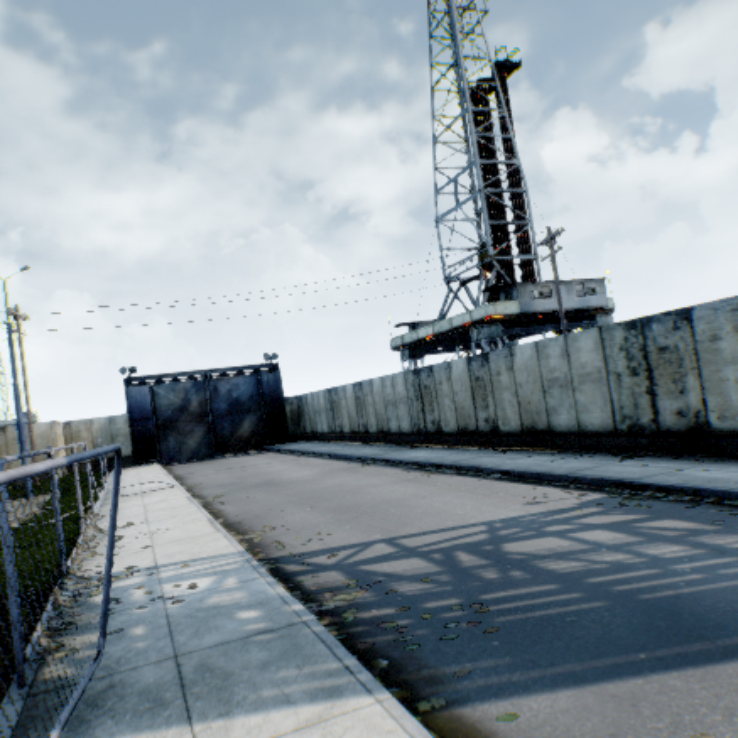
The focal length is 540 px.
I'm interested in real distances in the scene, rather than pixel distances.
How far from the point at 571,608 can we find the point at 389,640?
197cm

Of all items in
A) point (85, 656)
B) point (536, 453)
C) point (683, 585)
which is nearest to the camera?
point (85, 656)

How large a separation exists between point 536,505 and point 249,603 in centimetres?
649

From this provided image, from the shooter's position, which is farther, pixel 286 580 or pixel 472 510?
pixel 472 510

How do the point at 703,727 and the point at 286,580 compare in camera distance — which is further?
the point at 286,580

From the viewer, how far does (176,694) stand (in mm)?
4330

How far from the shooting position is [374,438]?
2876cm

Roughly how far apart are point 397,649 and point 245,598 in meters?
2.26

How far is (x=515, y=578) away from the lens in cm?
691

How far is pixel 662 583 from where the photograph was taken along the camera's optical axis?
6.30 metres

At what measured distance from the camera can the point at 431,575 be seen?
7358mm

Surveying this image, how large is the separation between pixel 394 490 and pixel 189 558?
22.1 feet

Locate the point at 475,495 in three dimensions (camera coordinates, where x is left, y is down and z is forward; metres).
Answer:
(-2.38, 2.97, 12.54)

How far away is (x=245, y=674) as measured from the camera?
15.0 ft

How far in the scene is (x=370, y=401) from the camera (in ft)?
94.4

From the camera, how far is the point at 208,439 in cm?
3759

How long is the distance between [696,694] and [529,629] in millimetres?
1565

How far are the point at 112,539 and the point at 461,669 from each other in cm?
345

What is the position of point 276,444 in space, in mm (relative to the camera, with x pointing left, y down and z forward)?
(6976, 5820, 39221)

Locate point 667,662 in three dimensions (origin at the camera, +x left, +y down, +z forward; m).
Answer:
(-2.43, 2.44, 4.60)

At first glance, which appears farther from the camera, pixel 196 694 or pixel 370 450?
pixel 370 450

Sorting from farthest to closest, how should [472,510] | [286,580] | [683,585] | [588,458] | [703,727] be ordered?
1. [588,458]
2. [472,510]
3. [286,580]
4. [683,585]
5. [703,727]

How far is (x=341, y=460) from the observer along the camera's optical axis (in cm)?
2425
